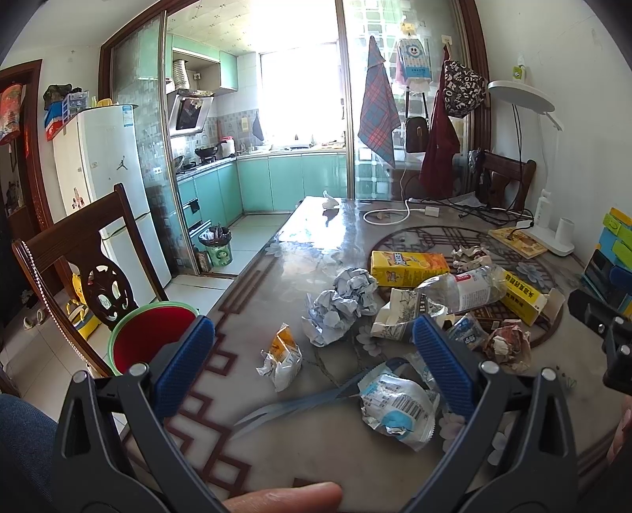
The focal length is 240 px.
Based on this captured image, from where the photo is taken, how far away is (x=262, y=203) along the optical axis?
9.825 feet

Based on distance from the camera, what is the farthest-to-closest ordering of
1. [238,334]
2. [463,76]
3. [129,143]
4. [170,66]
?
[170,66]
[129,143]
[463,76]
[238,334]

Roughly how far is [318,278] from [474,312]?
0.267m

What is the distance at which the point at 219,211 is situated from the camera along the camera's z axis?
251.6 cm

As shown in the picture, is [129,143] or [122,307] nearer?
[122,307]

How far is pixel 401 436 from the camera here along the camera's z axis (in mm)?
150

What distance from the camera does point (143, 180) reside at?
1565 millimetres

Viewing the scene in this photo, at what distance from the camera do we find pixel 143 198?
4.680 ft

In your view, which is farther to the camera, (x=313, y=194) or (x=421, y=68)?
(x=313, y=194)

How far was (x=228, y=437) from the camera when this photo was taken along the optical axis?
17.7cm

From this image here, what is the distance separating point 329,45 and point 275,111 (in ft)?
4.023

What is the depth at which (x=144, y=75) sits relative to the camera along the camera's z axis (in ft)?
3.727

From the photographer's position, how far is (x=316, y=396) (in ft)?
0.738

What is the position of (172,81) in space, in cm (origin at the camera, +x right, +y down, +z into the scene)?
(-151.4, -177.0, 178.9)

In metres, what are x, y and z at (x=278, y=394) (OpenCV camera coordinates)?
(-0.040, 0.160, 0.229)

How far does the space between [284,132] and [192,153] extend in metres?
1.238

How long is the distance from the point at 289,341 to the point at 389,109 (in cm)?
116.2

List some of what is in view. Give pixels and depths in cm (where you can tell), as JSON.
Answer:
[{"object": "small orange-and-white wrapper", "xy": [281, 357], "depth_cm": 24.1}, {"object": "silvery packet", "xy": [397, 409], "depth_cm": 17.3}, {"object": "wooden chair", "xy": [75, 253]}, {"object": "red bucket", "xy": [152, 339], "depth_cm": 48.3}]
